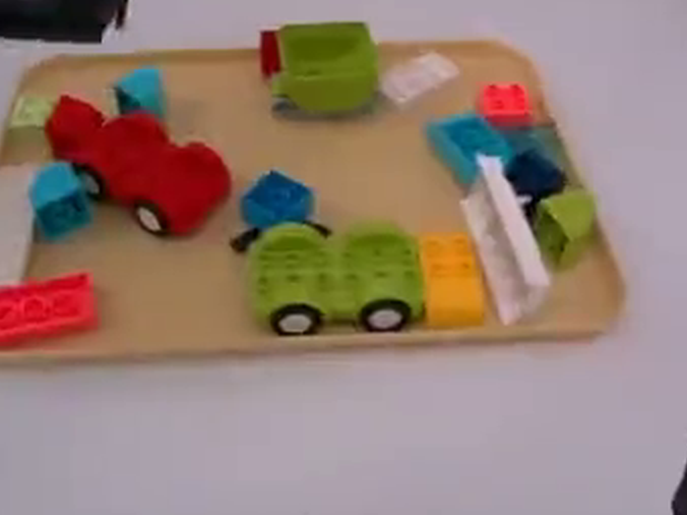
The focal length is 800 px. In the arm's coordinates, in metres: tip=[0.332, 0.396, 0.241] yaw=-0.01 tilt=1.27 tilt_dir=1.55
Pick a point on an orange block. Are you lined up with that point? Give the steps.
Orange block: at (454, 281)
Spot straight below the gripper: below the picture
Error right in the picture ≈ 0.089 m
Error up in the picture ≈ 0.242 m
Picture right, in the arm's axes = (cos(yaw), sin(yaw)) = (cos(-0.01), sin(-0.01)) = (1.000, -0.010)
Picture up, in the arm's axes = (-sin(yaw), cos(yaw)) = (0.010, 1.000)
Move = error right × picture right + error up × picture up = 0.089 × (1.000, -0.010) + 0.242 × (0.010, 1.000) = (0.091, 0.241) m
Target = tip + move = (0.332, 0.396) + (0.091, 0.241) = (0.423, 0.637) m
Length of the move = √(0.091² + 0.241²) = 0.258 m
Lined up (within 0.02 m)? 0.258 ≥ 0.02, so no
